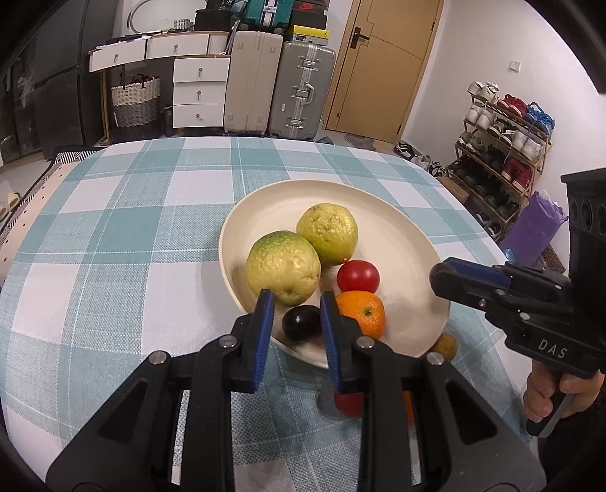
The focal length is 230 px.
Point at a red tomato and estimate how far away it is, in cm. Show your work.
Position in the image: (358, 275)
Edge pixels: (336, 275), (380, 277)
Span in pixels = √((380 − 336)² + (277 − 275)²) = 44 px
Real span ≈ 3.6 cm
Distance = focal length × real span / span in pixels = 230 × 3.6 / 44 = 18.8 cm
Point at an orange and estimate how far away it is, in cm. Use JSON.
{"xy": [364, 314], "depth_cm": 14.1}
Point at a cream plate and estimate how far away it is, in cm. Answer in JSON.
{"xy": [398, 227], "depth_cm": 26.4}
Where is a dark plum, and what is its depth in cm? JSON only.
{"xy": [302, 323], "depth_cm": 13.9}
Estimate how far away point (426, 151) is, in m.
2.093
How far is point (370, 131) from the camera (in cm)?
227.9
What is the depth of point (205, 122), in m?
1.420
